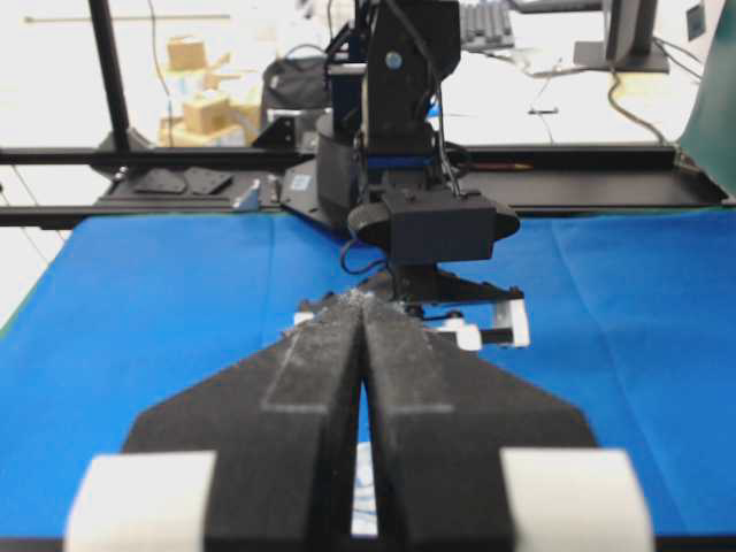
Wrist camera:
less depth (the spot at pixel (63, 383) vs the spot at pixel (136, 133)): the spot at pixel (63, 383)
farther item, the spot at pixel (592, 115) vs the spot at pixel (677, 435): the spot at pixel (592, 115)
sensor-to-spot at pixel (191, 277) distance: 69.5 cm
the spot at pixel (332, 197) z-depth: 77.2 cm
